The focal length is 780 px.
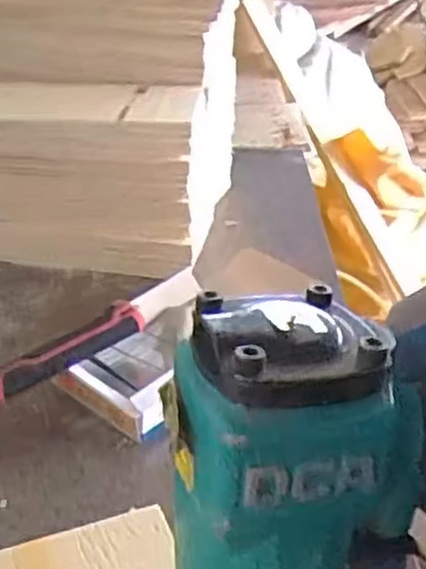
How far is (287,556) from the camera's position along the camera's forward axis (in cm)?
22.3

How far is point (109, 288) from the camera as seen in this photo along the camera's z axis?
2.912 feet

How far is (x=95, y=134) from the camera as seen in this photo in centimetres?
83.9

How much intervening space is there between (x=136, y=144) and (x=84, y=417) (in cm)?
29.7

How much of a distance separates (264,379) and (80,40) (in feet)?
2.736

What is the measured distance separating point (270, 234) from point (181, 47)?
256mm

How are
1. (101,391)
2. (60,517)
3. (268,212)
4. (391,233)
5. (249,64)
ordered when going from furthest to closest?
1. (391,233)
2. (249,64)
3. (268,212)
4. (101,391)
5. (60,517)

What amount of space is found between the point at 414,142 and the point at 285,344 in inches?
89.33

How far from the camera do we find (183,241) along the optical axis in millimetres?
884

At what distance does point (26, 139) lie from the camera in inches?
34.05

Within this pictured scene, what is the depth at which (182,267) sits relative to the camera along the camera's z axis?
2.931ft

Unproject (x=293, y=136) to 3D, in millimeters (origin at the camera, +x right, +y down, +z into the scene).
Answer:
(131, -241, 1272)

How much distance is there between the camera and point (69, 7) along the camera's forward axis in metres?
0.943

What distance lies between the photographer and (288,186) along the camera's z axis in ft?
3.642

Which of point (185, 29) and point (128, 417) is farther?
point (185, 29)

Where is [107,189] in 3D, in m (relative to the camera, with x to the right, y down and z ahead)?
(-0.117, -0.105, 0.865)

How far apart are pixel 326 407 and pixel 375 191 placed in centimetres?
147.9

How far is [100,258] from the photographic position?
909 mm

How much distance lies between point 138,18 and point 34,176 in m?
0.219

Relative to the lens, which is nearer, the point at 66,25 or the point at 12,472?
the point at 12,472

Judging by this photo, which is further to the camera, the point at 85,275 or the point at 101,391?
the point at 85,275

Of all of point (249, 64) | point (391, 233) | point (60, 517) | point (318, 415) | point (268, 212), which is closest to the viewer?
point (318, 415)

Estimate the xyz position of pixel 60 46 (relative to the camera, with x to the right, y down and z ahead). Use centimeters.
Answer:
(-18.6, -29.0, 95.5)
